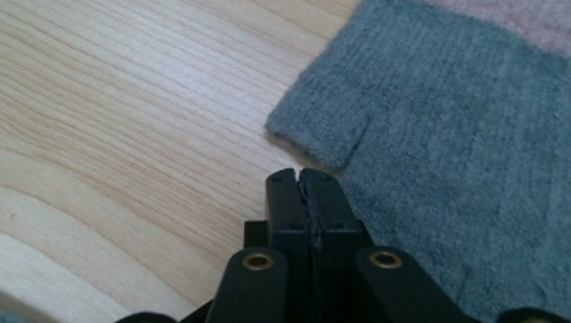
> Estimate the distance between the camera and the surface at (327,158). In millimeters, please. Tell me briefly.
The surface at (327,158) sits 118 millimetres from the camera.
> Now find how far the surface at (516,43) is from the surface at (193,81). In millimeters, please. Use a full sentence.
The vector from the surface at (193,81) to the surface at (516,43) has a length of 117 millimetres.
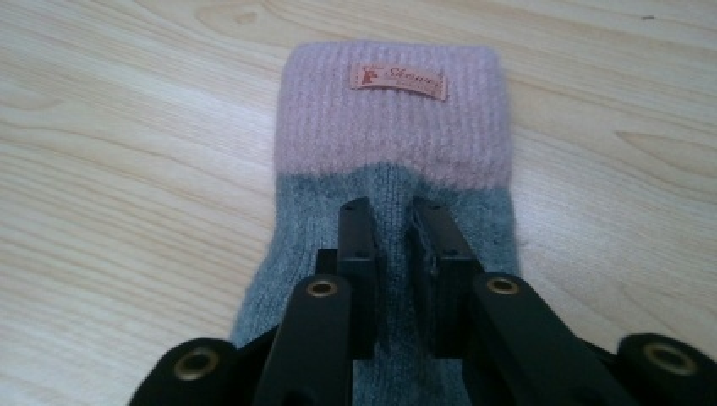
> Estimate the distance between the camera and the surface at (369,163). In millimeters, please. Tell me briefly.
The surface at (369,163) sits 112 millimetres from the camera.
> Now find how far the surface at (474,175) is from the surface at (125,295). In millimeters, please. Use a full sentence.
The vector from the surface at (125,295) to the surface at (474,175) has a length of 122 millimetres.
